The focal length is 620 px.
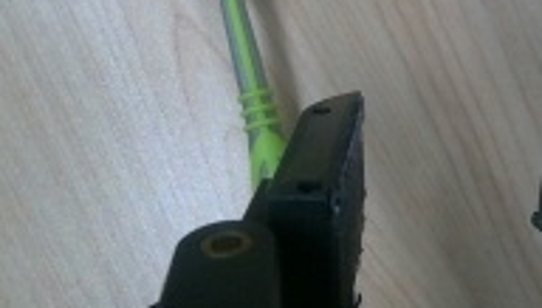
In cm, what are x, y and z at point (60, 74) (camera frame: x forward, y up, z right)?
(16.4, 2.0, -5.1)

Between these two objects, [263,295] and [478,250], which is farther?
[478,250]

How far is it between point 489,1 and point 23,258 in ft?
0.43

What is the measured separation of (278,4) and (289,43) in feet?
0.03

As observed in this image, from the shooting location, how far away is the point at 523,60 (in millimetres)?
144

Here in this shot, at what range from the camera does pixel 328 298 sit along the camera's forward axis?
0.256 feet

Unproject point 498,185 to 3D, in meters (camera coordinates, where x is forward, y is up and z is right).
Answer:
(0.147, -0.008, 0.057)

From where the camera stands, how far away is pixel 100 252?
165 millimetres

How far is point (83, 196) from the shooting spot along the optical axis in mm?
165

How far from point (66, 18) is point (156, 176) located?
0.149ft

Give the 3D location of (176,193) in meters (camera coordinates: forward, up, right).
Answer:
(0.161, -0.010, -0.022)

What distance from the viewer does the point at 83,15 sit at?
0.534 ft

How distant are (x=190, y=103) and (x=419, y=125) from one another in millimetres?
57

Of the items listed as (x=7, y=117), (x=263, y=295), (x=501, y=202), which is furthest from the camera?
(x=7, y=117)

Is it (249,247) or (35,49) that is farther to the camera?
(35,49)

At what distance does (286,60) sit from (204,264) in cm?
9.2

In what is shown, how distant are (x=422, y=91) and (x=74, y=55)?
8.7 cm

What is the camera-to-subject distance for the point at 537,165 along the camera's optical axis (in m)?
0.14

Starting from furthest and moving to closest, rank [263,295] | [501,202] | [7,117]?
[7,117] > [501,202] > [263,295]

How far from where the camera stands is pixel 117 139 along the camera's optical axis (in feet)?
0.54

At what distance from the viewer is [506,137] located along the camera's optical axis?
146 millimetres

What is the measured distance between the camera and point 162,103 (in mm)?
161
